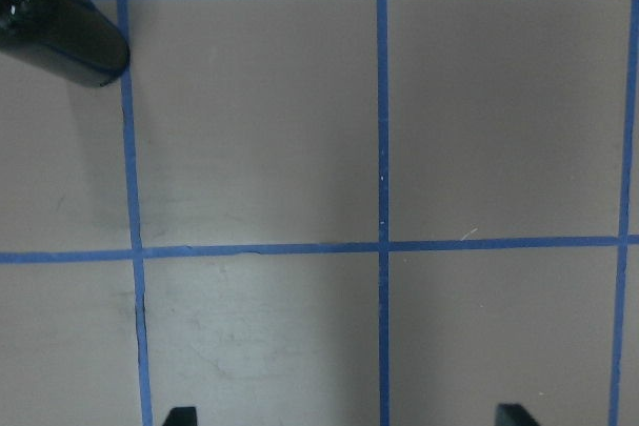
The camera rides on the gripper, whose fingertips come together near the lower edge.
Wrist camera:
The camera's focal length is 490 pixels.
The gripper's vertical error to the bottle, expressed in its own frame, is 0.18 m up.
Horizontally, the bottle is offset from the gripper to the left.
The forward offset of the bottle from the gripper's fingertips along the gripper's axis is 0.17 m.
